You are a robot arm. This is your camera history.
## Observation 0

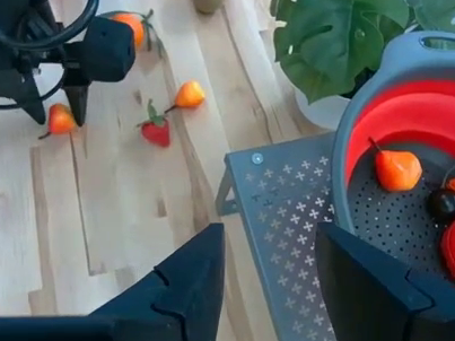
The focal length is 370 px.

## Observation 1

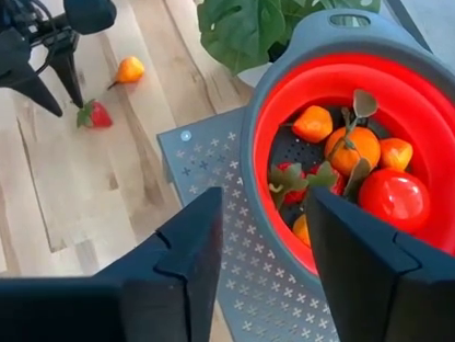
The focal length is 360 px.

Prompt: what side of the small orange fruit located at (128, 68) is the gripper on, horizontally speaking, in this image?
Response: right

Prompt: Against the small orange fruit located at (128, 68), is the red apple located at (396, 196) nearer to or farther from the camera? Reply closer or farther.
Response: closer

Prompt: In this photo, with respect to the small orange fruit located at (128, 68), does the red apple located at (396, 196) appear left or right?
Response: right

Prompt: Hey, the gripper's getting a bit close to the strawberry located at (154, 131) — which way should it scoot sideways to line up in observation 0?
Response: left

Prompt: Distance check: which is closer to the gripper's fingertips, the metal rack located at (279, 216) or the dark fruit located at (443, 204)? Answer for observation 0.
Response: the metal rack

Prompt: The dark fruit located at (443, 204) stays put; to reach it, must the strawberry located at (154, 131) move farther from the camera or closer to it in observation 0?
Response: closer

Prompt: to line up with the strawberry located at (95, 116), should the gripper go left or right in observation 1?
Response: left

